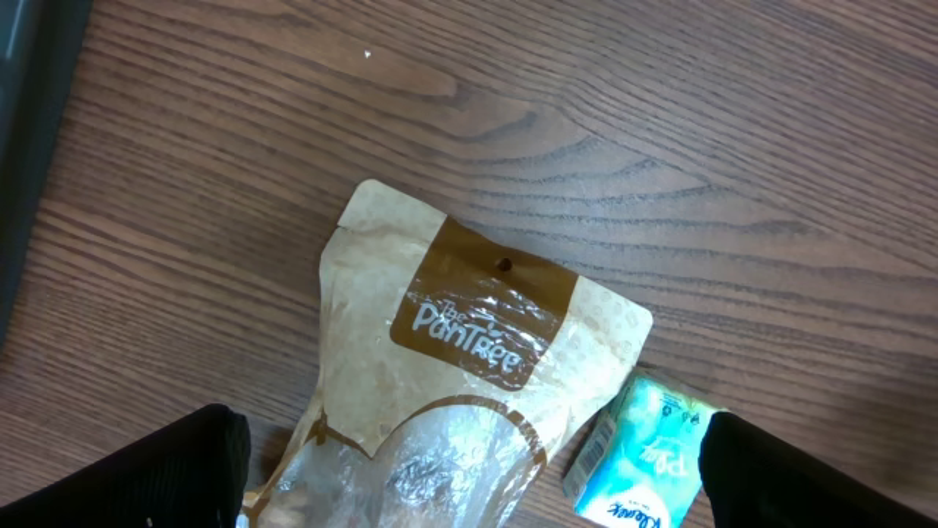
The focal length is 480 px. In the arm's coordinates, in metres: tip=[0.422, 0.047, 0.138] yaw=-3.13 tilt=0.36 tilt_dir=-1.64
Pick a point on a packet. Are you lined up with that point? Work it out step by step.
Packet: at (479, 345)
Spot straight below the gripper: (460, 313)
Offset right in the image ~ 0.009 m
Offset up in the image ~ -0.015 m
Image right, in the arm's axes = (cos(yaw), sin(yaw)) = (cos(-3.13), sin(-3.13)) = (-1.000, -0.012)
Image up, in the arm's axes = (-sin(yaw), cos(yaw)) = (0.012, -1.000)
Move = offset right * image right + offset up * image up = 0.009 * (-1.000, -0.012) + (-0.015) * (0.012, -1.000) = (-0.009, 0.015) m
Target = tip + move = (0.422, 0.047) + (-0.009, 0.015) = (0.413, 0.062) m
Length of the move = sqrt((-0.009)**2 + 0.015**2) = 0.017 m
Lined up (within 0.02 m)? 0.017 < 0.02, so yes
